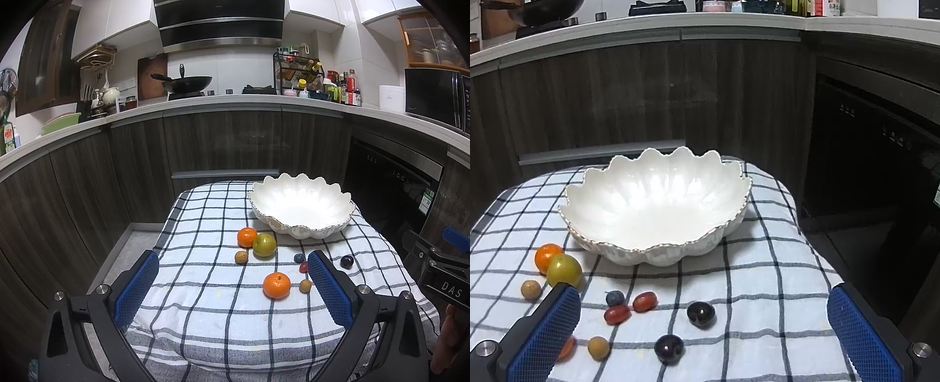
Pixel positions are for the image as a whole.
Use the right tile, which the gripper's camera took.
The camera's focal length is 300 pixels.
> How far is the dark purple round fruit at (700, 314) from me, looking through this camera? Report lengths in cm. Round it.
29 centimetres from the camera.
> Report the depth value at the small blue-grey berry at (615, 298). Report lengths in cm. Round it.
Around 32 centimetres.
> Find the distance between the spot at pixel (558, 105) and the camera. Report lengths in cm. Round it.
The spot at pixel (558, 105) sits about 83 centimetres away.
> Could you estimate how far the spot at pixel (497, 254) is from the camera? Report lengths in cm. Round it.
Roughly 39 centimetres from the viewpoint.
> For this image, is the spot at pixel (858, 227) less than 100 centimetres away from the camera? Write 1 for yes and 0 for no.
1
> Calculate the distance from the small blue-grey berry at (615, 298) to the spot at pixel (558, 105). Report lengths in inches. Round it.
Around 29 inches, point to point.
